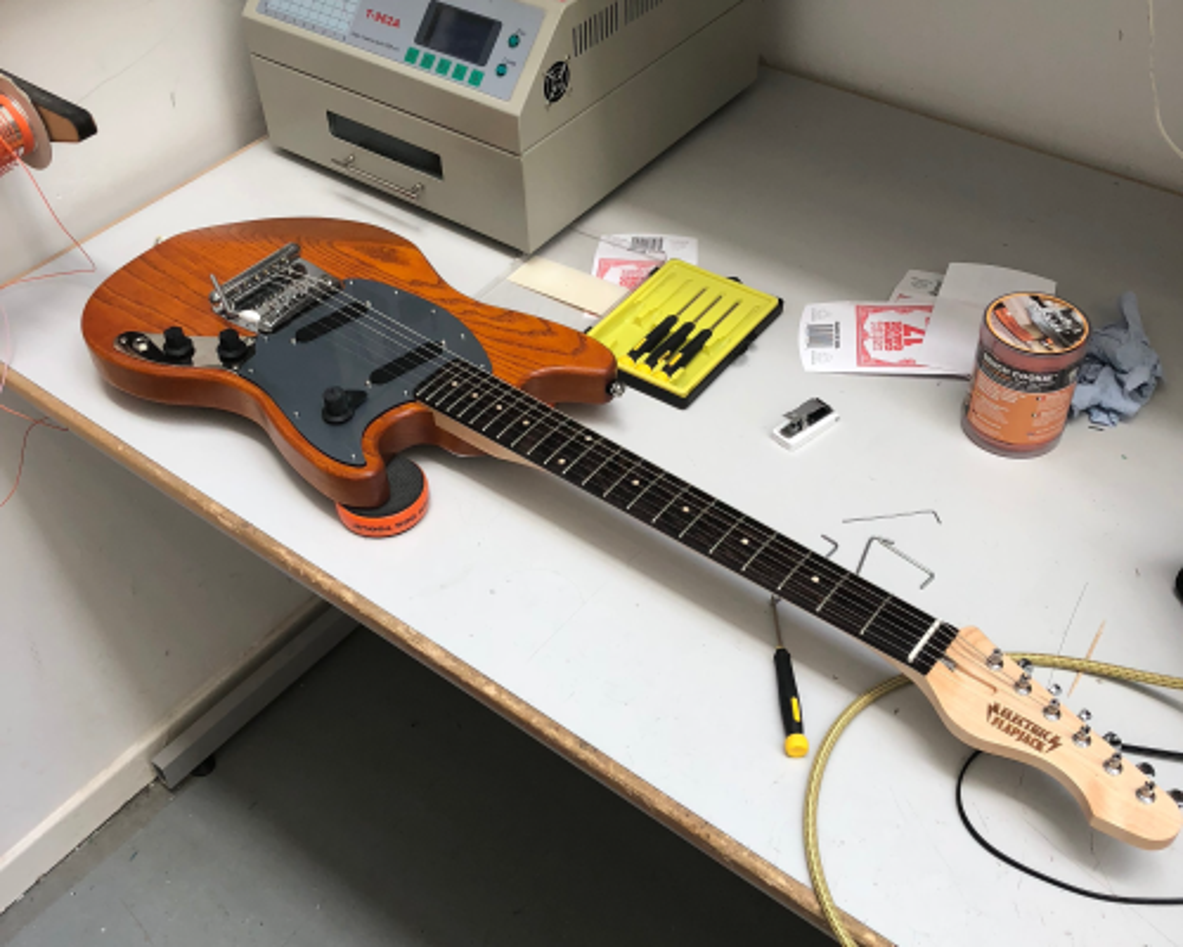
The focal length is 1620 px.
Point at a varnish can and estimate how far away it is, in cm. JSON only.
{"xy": [1025, 375], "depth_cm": 127.9}
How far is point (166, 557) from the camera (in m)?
1.839
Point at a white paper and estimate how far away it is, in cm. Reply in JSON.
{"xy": [867, 337], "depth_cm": 144.6}
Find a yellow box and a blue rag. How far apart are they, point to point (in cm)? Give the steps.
Yellow box: at (692, 320), depth ≈ 145.2 cm
Blue rag: at (1117, 370), depth ≈ 138.3 cm
Gap in the image plane ≈ 36.1 cm
Depth gap = 145.2 − 138.3 = 6.9 cm
Distance = √(gap in the image plane² + depth gap²) = √(36.1² + 6.9²) = 36.8 cm
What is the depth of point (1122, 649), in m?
1.210
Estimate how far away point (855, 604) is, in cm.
118.4
